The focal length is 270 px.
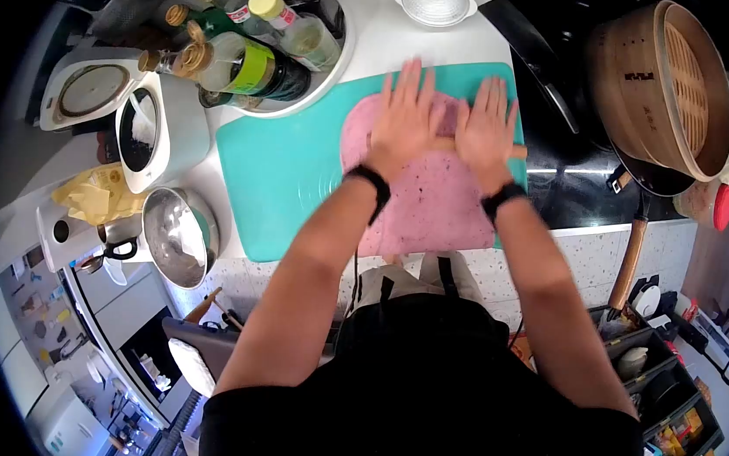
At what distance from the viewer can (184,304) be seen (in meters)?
1.887

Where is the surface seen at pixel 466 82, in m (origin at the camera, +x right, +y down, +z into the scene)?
(0.160, -0.241, 0.369)

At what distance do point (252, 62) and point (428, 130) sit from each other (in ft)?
0.893

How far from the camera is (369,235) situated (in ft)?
1.703

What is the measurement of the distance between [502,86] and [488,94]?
3.6cm

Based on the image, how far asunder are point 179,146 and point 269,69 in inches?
14.90

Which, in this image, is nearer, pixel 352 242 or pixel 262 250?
pixel 352 242

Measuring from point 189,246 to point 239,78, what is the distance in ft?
1.761

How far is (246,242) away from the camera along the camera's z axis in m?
0.567

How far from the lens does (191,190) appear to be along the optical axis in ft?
1.850

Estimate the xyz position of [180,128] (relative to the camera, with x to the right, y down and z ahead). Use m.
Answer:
(-0.440, -0.236, 0.493)

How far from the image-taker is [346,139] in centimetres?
46.1

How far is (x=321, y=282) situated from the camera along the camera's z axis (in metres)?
0.276

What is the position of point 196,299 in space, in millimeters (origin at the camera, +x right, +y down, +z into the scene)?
(-1397, 562, 1833)

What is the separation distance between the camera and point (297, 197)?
0.513m

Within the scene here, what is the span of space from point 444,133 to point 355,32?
0.823ft

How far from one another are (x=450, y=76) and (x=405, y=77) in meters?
0.081

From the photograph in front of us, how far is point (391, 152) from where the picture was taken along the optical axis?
0.395 m

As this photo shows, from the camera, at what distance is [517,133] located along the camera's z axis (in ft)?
1.313

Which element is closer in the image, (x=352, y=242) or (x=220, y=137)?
(x=352, y=242)
